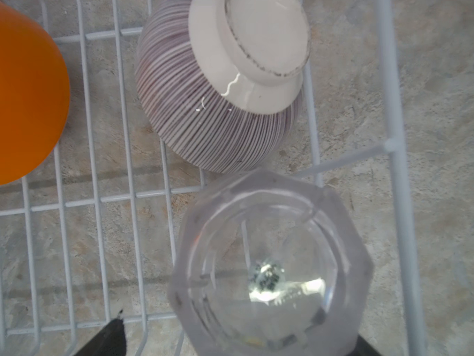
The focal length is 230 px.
Q: In a 1x2 grid whose cells are indexed by decreasing x, which cell contains the dish rack located at <392, 147>, column 0 or column 1?
a. column 1
b. column 0
A: b. column 0
Q: Sliding the dish rack located at <392, 147> straight sideways out of the frame, which way is the shorter trip, right or left?
a. left
b. right
A: b. right
